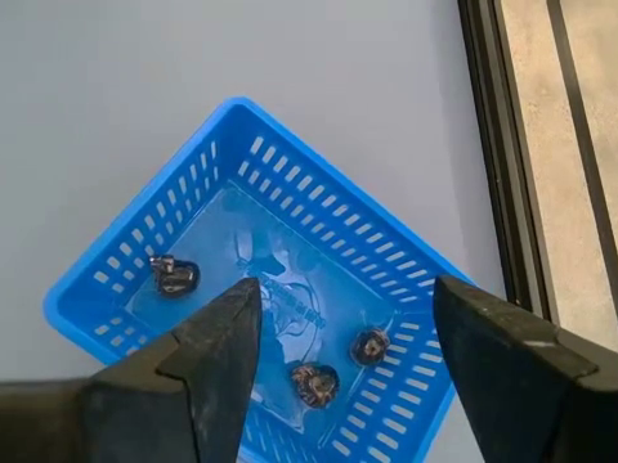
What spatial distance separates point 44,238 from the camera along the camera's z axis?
191 mm

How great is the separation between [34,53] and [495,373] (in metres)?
0.244

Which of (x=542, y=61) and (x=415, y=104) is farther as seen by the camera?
(x=542, y=61)

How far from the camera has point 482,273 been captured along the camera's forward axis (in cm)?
26.3

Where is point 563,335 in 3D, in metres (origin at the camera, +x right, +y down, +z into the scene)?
(0.044, 0.018, 0.072)

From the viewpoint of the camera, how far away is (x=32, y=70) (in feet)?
0.668

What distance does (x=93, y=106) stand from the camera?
0.210 m

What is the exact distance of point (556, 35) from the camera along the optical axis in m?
1.578

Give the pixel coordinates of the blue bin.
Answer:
(267,278)

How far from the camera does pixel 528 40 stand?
152.1 cm

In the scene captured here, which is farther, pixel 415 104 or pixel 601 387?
pixel 415 104

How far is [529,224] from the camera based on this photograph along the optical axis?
26.3 cm

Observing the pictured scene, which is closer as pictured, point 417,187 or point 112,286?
point 112,286

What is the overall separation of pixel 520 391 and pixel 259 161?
15.6cm

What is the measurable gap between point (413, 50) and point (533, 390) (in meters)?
0.265

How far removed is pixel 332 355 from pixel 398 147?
13.3 centimetres

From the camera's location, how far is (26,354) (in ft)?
0.589

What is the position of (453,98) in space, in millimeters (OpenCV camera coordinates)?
(99, -91, 285)
